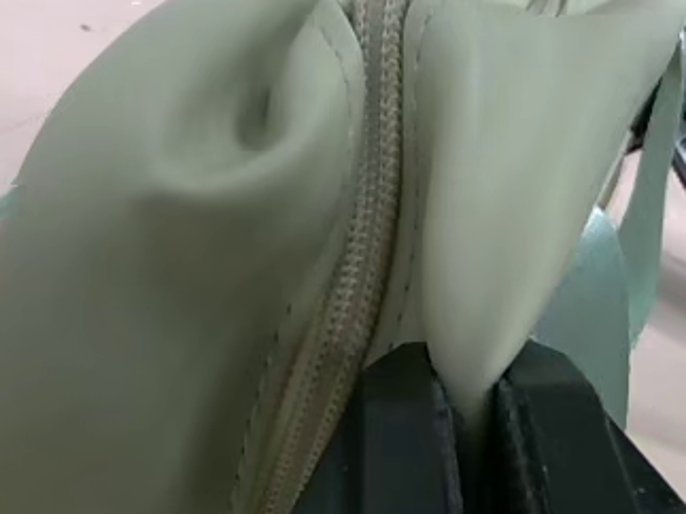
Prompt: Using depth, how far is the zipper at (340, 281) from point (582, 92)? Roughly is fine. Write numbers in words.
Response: four centimetres

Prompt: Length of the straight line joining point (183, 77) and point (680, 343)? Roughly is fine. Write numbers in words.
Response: thirty-three centimetres

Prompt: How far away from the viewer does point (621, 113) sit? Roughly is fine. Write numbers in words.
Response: ten centimetres

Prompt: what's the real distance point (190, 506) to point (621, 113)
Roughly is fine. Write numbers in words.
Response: seven centimetres

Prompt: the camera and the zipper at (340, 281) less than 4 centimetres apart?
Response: no

